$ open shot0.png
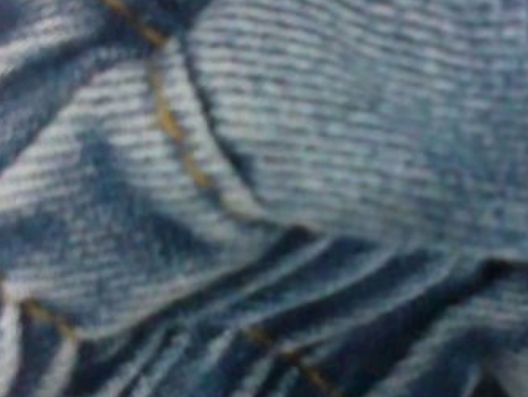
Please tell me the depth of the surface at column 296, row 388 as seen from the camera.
10.4 cm.
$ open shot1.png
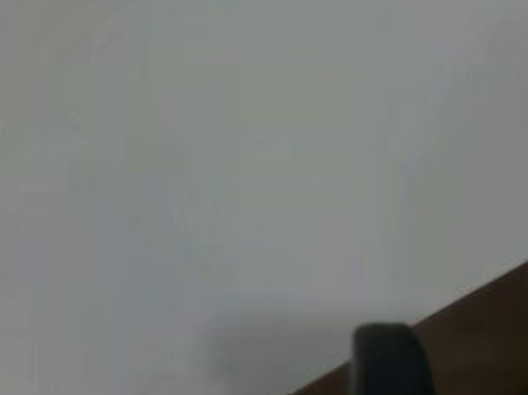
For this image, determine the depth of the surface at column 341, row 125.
42.4 cm.
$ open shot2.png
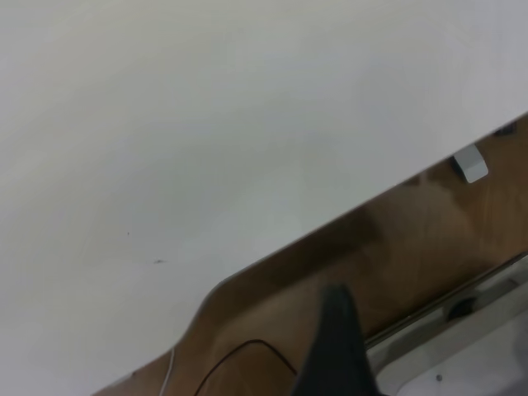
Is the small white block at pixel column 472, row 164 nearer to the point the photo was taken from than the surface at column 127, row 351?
No.
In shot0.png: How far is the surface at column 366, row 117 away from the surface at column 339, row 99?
0.3 cm.
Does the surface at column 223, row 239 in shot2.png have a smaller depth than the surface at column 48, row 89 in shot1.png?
Yes.
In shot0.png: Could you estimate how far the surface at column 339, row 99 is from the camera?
9.2 cm.
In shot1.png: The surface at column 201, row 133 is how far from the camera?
42.9 cm.
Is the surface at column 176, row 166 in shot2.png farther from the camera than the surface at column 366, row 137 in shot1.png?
No.
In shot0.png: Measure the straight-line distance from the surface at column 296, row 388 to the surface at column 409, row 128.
3.1 cm.
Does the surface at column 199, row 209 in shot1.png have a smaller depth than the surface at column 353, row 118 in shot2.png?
No.
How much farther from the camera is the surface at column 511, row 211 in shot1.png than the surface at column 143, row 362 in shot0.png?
31.0 cm.
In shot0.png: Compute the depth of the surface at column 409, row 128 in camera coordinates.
9.2 cm.
